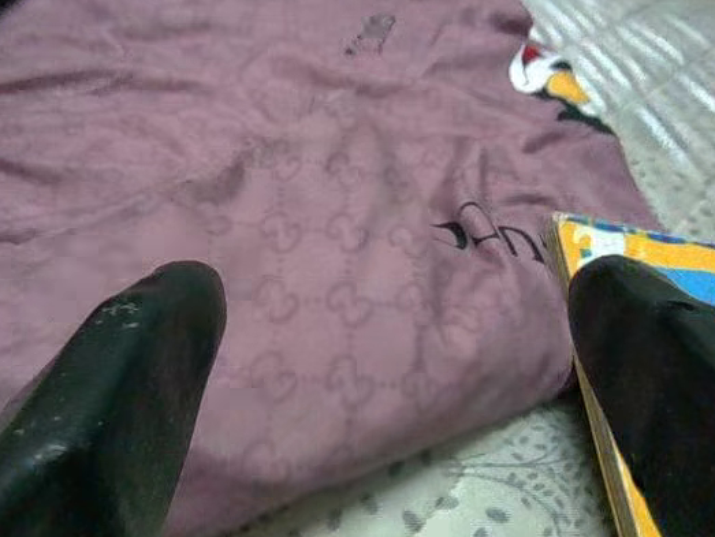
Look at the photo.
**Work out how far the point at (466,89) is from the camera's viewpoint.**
Looks like 39.1 centimetres.

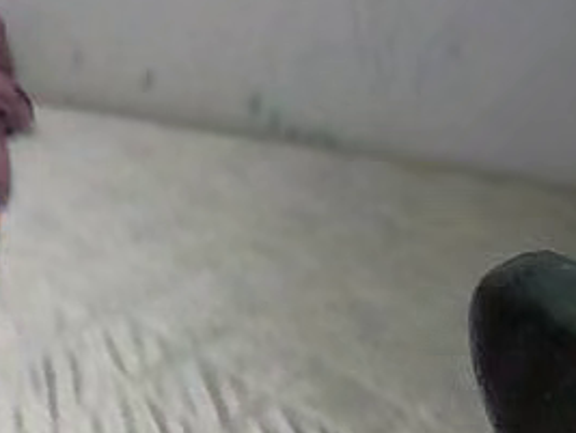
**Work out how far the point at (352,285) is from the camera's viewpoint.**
Looks like 107.5 centimetres.

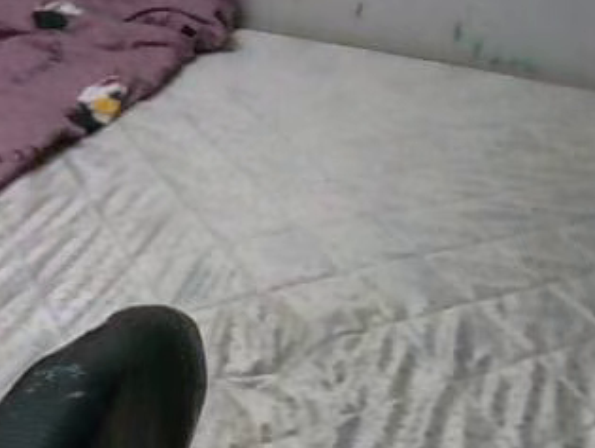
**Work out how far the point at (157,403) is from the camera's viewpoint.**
Looks like 8.8 centimetres.

